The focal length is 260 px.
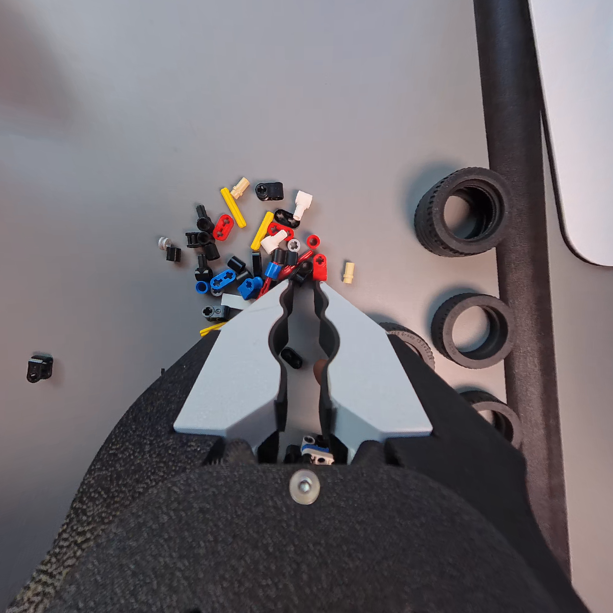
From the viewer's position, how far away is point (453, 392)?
73 mm

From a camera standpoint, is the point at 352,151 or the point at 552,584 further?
the point at 352,151

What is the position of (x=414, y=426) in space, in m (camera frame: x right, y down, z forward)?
(0.027, 0.030, 0.064)

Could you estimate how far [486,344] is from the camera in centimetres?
15.4

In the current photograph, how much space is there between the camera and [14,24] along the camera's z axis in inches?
5.54

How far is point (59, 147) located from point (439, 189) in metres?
0.21

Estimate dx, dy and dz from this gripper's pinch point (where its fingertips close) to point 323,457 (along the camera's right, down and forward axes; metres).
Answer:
(0.010, 0.099, -0.008)

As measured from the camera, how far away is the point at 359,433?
0.07 m

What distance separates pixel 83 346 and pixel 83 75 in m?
0.15

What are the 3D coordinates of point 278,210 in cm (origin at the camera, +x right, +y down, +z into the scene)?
(-1.6, -5.5, 14.7)

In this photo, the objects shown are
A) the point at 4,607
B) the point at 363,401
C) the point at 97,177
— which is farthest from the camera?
the point at 4,607

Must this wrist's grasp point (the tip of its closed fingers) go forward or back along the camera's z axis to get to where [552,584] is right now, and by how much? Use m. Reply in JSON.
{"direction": "back", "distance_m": 0.111}

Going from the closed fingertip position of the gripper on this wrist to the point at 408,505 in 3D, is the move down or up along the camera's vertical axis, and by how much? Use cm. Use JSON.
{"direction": "down", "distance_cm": 5.1}

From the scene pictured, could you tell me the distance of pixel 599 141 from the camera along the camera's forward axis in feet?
0.47

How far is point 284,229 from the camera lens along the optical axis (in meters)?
0.15

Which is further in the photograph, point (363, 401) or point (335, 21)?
point (335, 21)

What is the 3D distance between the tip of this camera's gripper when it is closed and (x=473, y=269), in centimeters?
10.0

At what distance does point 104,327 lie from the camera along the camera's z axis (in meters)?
0.16

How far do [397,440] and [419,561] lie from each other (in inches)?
0.89

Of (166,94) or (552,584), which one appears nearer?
(552,584)

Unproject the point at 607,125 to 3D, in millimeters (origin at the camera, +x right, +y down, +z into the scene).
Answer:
(165, -99, 141)

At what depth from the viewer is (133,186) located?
0.15 meters

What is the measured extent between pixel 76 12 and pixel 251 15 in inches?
3.75

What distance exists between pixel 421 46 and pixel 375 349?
0.558 ft

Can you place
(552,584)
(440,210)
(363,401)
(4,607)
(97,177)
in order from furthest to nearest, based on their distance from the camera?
1. (4,607)
2. (97,177)
3. (440,210)
4. (363,401)
5. (552,584)

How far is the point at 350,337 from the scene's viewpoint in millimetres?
93

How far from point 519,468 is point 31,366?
308 millimetres
